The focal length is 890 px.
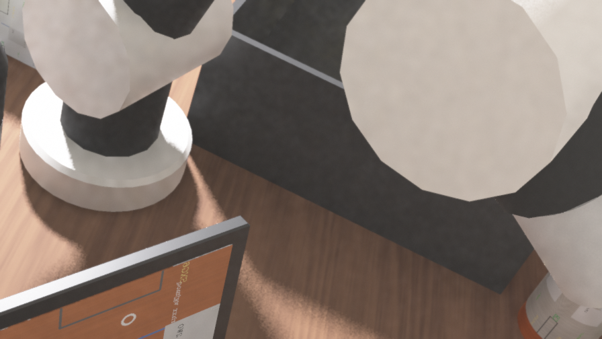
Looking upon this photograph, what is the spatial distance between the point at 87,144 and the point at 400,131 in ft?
1.137

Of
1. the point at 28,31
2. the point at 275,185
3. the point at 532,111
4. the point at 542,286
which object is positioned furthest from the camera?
the point at 275,185

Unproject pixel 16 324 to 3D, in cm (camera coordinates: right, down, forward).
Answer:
(-11.3, 6.2, 35.5)

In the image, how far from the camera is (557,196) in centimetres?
39.4

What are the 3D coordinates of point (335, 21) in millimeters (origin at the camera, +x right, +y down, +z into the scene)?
(37, -159, 956)

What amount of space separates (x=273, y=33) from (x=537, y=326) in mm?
394

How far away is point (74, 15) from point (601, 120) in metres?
0.349

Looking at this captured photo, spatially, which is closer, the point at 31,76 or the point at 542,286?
the point at 542,286

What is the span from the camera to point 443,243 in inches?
28.82

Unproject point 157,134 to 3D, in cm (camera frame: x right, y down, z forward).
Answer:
(-11.2, -2.7, 69.6)

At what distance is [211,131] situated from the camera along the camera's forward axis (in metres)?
0.745

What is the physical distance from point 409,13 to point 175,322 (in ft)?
0.605

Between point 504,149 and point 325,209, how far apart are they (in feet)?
1.313

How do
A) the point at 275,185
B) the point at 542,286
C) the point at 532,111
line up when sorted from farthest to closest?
the point at 275,185, the point at 542,286, the point at 532,111

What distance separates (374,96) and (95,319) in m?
0.154

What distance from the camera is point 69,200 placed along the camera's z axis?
0.667 m

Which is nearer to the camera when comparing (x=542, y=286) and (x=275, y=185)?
(x=542, y=286)

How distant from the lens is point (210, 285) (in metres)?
0.427

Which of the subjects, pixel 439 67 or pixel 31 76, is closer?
pixel 439 67

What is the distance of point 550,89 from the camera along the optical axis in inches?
13.22

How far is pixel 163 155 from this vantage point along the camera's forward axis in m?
0.689

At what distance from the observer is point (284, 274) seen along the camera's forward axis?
688 mm

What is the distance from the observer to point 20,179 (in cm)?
67.6
